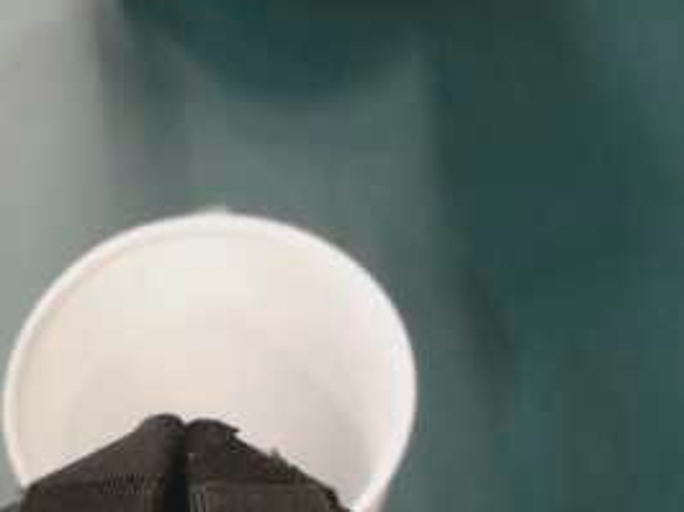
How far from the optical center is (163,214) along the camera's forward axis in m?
0.414

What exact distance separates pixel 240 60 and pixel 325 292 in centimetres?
13.9

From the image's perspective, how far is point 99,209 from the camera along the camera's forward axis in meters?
0.416

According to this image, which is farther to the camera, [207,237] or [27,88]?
[27,88]

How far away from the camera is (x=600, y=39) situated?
1.427ft

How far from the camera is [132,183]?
1.379 feet

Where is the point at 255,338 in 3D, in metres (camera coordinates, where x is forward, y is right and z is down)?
(0.338, -0.018, 0.017)

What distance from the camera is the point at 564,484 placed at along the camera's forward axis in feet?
1.184

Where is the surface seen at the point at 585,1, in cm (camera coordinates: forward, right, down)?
(44.3, 6.4, -6.7)

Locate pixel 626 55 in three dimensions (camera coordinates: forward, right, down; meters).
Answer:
(0.431, 0.073, -0.052)

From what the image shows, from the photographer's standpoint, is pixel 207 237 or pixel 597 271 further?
pixel 597 271

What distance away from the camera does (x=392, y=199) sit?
410 millimetres

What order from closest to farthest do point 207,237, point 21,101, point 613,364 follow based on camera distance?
point 207,237
point 613,364
point 21,101

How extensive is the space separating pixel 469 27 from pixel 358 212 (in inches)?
2.61

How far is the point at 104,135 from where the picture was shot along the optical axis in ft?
1.413

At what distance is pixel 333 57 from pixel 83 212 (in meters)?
0.079

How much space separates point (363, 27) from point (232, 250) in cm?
13.8

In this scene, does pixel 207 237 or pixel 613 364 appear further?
pixel 613 364

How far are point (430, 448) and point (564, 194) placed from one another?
7.9cm

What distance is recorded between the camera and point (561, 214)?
1.324 ft

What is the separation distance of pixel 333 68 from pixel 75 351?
14.2cm

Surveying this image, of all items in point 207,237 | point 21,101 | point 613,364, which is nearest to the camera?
point 207,237

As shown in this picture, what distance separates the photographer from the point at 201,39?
1.466 ft
